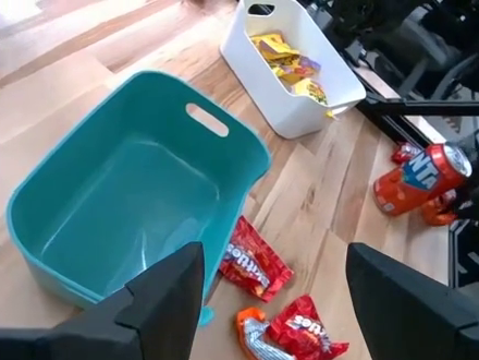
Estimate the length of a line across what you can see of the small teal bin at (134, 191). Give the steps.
Physical size ≈ 14.6 cm
Edges: (59, 144), (219, 260)
Size in the image = √((219 - 59)² + (260 - 144)²) = 198 px
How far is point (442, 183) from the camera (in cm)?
46.0
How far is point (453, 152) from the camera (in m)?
0.47
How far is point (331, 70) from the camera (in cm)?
53.8
